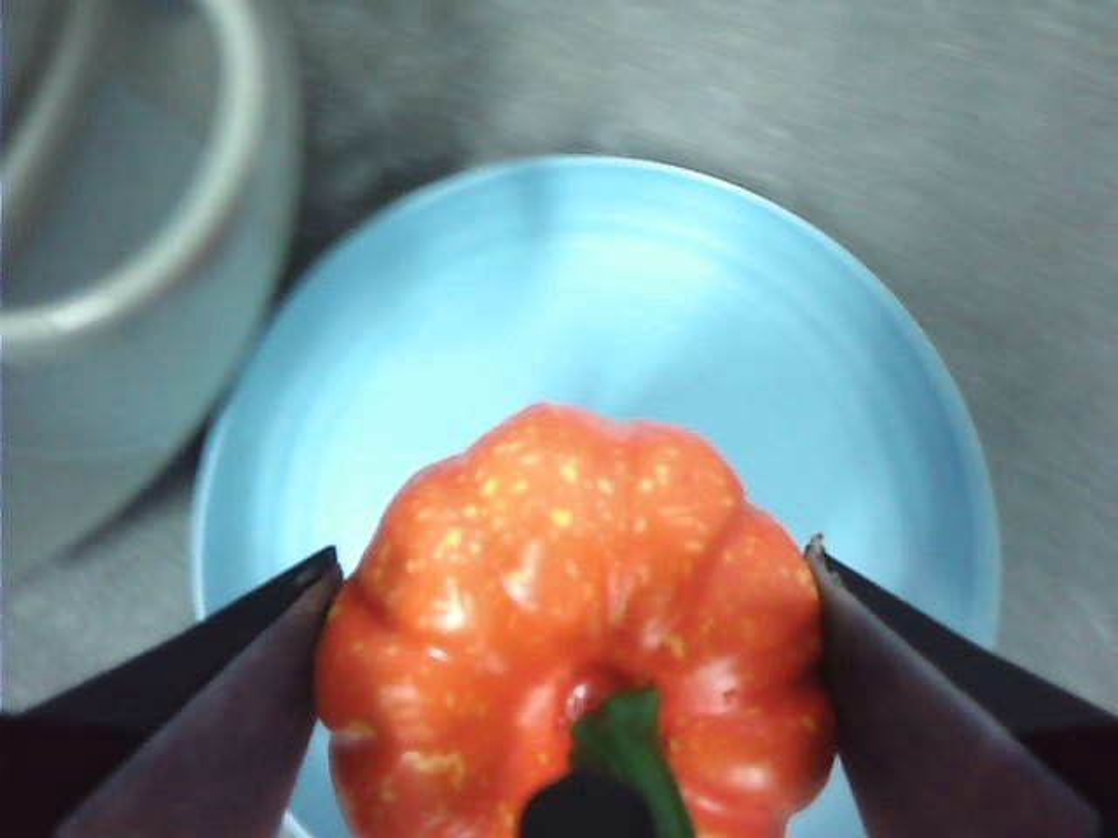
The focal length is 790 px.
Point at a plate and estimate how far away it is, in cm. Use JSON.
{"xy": [631, 288], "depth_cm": 23.2}
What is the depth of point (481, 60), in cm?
24.5
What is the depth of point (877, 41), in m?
0.248
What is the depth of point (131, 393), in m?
0.164
